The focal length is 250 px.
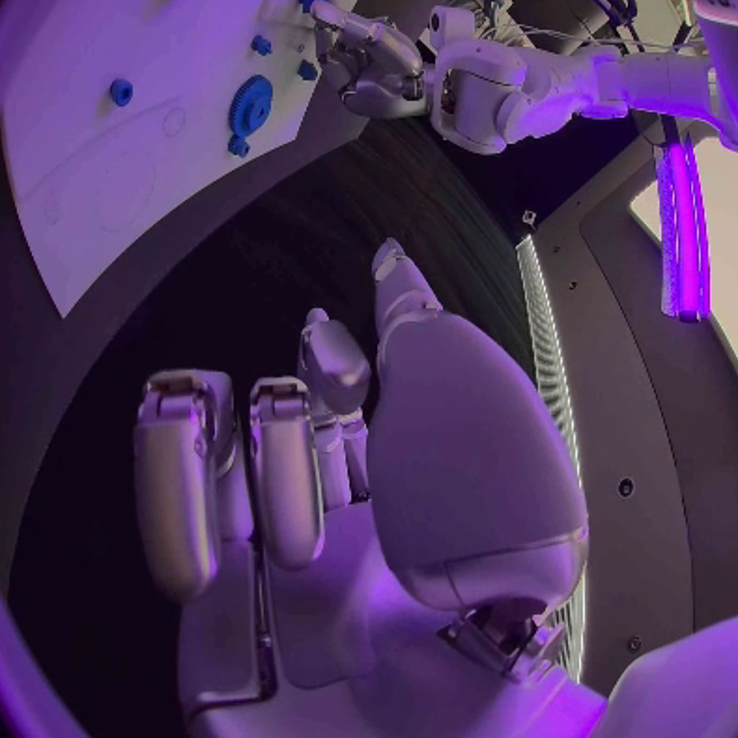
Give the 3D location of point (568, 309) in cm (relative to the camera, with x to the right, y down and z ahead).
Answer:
(152.2, -35.4, 151.8)

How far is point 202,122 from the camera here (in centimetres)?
17.1

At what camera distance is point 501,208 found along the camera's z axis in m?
2.313

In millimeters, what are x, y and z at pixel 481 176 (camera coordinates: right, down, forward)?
(1178, -1653, 2204)

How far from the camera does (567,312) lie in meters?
1.526

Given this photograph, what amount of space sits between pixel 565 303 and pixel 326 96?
203.9 centimetres

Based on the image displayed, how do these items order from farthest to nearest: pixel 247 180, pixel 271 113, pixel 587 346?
1. pixel 587 346
2. pixel 247 180
3. pixel 271 113

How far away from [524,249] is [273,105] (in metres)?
2.898

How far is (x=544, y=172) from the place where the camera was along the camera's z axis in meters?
1.897

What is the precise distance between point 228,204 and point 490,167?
9.054 ft

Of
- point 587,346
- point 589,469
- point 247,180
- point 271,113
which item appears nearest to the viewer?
point 271,113

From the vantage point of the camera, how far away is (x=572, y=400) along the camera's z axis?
1246 millimetres

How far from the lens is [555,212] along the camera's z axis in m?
2.037

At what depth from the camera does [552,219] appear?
6.765ft

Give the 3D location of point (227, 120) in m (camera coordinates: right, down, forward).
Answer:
(-0.161, -0.213, 0.199)

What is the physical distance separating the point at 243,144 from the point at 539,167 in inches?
114.83

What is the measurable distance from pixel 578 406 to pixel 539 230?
6.103 ft

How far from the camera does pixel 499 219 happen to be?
2.385m

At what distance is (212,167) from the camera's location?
0.755ft

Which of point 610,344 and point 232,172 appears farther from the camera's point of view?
point 610,344

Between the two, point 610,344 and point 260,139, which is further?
point 610,344

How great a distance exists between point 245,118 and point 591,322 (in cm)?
200.5

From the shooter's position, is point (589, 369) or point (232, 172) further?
point (589, 369)
